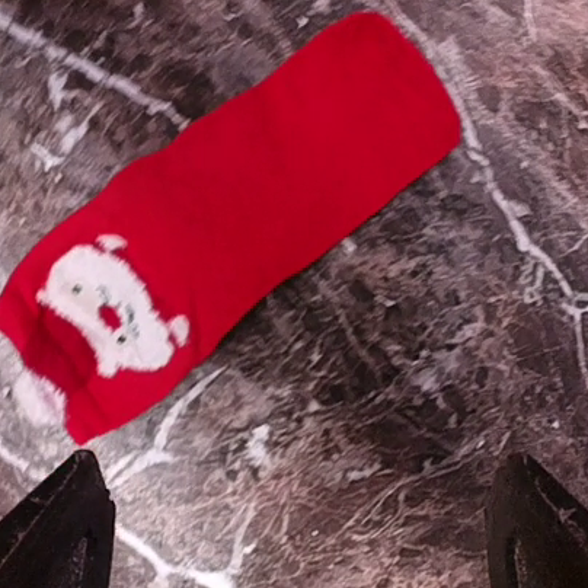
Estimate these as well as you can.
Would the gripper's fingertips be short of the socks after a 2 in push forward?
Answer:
yes
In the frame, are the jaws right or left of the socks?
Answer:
right
